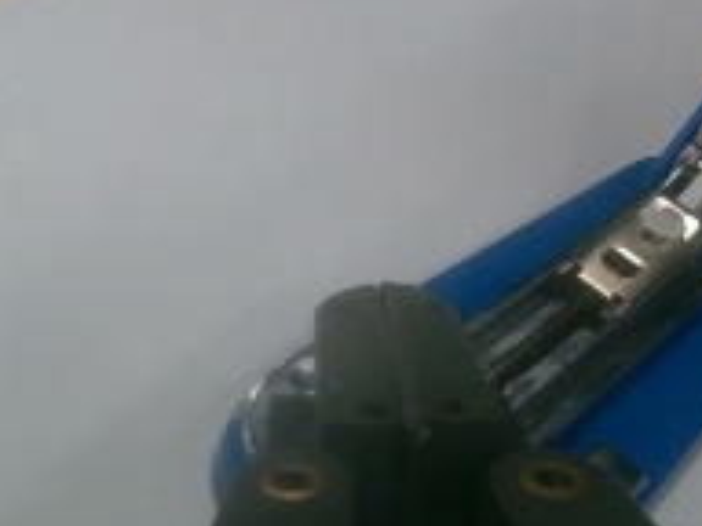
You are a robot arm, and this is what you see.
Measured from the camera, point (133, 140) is 19 centimeters away.
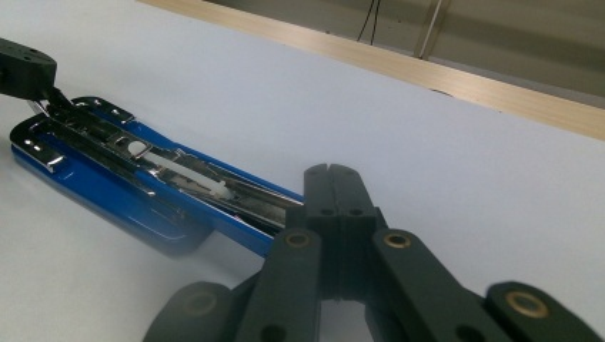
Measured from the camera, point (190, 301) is 5 centimeters away.
